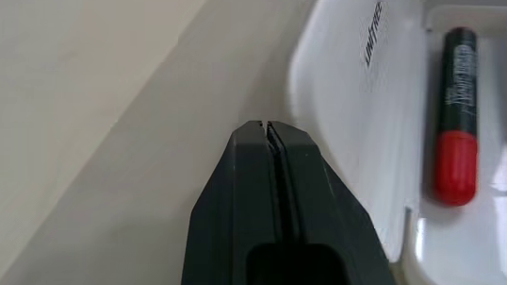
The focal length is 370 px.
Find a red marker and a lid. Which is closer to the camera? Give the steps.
Red marker: at (456, 117), depth ≈ 17.0 cm
Lid: at (362, 70), depth ≈ 14.9 cm
Compare the depths: 14.9 < 17.0
Closer: lid
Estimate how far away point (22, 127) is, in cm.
27.3
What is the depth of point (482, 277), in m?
0.135
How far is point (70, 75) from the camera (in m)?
0.312
